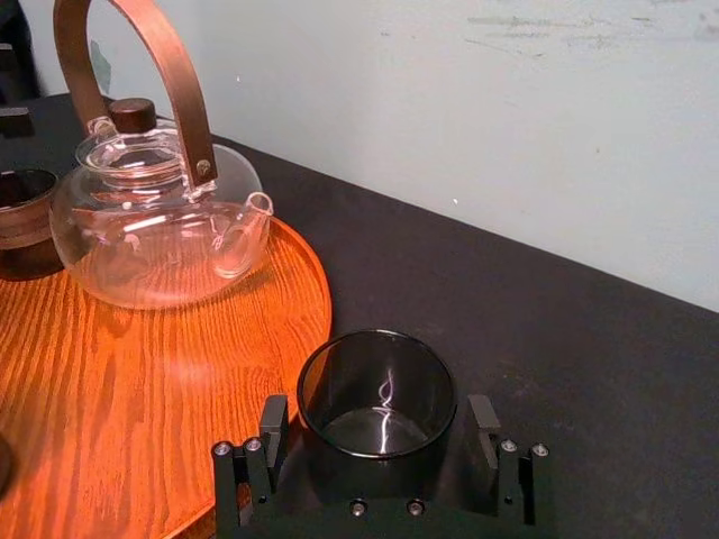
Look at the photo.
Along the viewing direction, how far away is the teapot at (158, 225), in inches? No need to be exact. Around 10 inches.
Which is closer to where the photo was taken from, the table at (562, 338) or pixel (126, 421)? The nearer one is pixel (126, 421).
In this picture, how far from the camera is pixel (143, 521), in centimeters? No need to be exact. Maybe 19 centimeters.
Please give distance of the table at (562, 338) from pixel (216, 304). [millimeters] Estimated: 232 millimeters.
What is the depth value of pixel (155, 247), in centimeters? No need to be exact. It's roughly 27 centimeters from the lens.
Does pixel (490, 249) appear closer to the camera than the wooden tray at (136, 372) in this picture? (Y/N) N.
